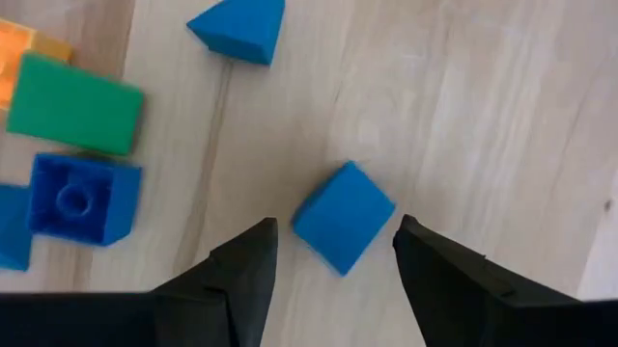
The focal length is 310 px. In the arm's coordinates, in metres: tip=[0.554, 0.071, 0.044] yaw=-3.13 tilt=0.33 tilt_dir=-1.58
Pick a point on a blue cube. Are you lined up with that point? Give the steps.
Blue cube: pixel (343, 217)
Where the gripper would land: (334, 218)
Error right in the picture ~ 0.004 m
Error up in the picture ~ 0.001 m
Picture right, in the arm's axes = (cos(yaw), sin(yaw)) = (cos(-3.13), sin(-3.13)) = (-1.000, -0.012)
Picture up, in the arm's axes = (-sin(yaw), cos(yaw)) = (0.012, -1.000)
Move = error right * picture right + error up * picture up = 0.004 * (-1.000, -0.012) + 0.001 * (0.012, -1.000) = (-0.004, -0.001) m
New position = tip + move = (0.554, 0.071) + (-0.004, -0.001) = (0.550, 0.070) m
Length of the move = sqrt((-0.004)**2 + (-0.001)**2) = 0.004 m
Lined up (within 0.02 m)? 0.004 < 0.02, so yes
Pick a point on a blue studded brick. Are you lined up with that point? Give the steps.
Blue studded brick: pixel (82, 197)
Where the gripper would land: (334, 218)
Error right in the picture ~ -0.102 m
Error up in the picture ~ 0.009 m
Picture right, in the arm's axes = (cos(yaw), sin(yaw)) = (cos(-3.13), sin(-3.13)) = (-1.000, -0.012)
Picture up, in the arm's axes = (-sin(yaw), cos(yaw)) = (0.012, -1.000)
Move = error right * picture right + error up * picture up = -0.102 * (-1.000, -0.012) + 0.009 * (0.012, -1.000) = (0.102, -0.008) m
New position = tip + move = (0.554, 0.071) + (0.102, -0.008) = (0.656, 0.063) m
Length of the move = sqrt(0.102**2 + (-0.008)**2) = 0.102 m
Lined up (within 0.02 m)? 0.102 >= 0.02, so no
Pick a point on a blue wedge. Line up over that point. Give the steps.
Blue wedge: pixel (242, 30)
Where the gripper would land: (334, 218)
Error right in the picture ~ -0.035 m
Error up in the picture ~ 0.072 m
Picture right, in the arm's axes = (cos(yaw), sin(yaw)) = (cos(-3.13), sin(-3.13)) = (-1.000, -0.012)
Picture up, in the arm's axes = (-sin(yaw), cos(yaw)) = (0.012, -1.000)
Move = error right * picture right + error up * picture up = -0.035 * (-1.000, -0.012) + 0.072 * (0.012, -1.000) = (0.036, -0.072) m
New position = tip + move = (0.554, 0.071) + (0.036, -0.072) = (0.590, -0.001) m
Length of the move = sqrt(0.036**2 + (-0.072)**2) = 0.080 m
Already lined up (within 0.02 m)? 0.080 >= 0.02, so no
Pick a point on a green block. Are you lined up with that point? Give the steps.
Green block: pixel (72, 104)
Where the gripper would land: (334, 218)
Error right in the picture ~ -0.100 m
Error up in the picture ~ 0.045 m
Picture right, in the arm's axes = (cos(yaw), sin(yaw)) = (cos(-3.13), sin(-3.13)) = (-1.000, -0.012)
Picture up, in the arm's axes = (-sin(yaw), cos(yaw)) = (0.012, -1.000)
Move = error right * picture right + error up * picture up = -0.100 * (-1.000, -0.012) + 0.045 * (0.012, -1.000) = (0.101, -0.044) m
New position = tip + move = (0.554, 0.071) + (0.101, -0.044) = (0.655, 0.027) m
Length of the move = sqrt(0.101**2 + (-0.044)**2) = 0.110 m
Lined up (within 0.02 m)? 0.110 >= 0.02, so no
